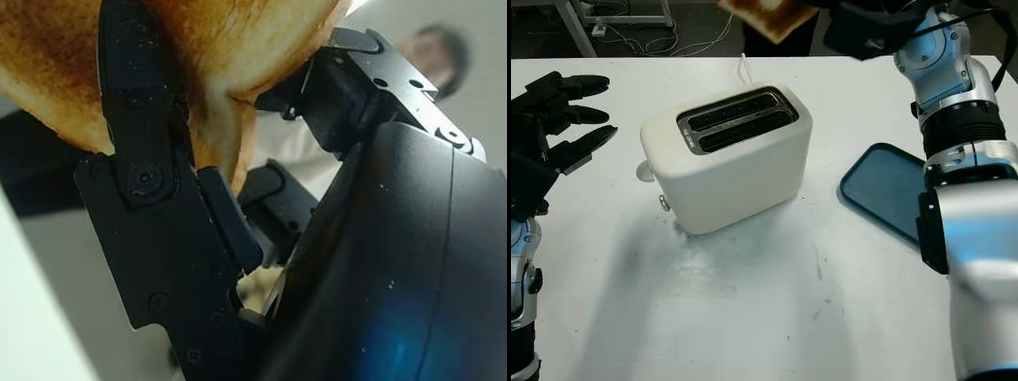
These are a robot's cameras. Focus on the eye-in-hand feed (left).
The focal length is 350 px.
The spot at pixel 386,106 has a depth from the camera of 0.092 m.
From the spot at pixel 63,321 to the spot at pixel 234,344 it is 0.541 m.
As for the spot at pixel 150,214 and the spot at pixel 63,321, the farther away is the spot at pixel 63,321.
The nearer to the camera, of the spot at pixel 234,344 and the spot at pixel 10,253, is the spot at pixel 234,344.
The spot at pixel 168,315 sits 0.071 m from the camera.
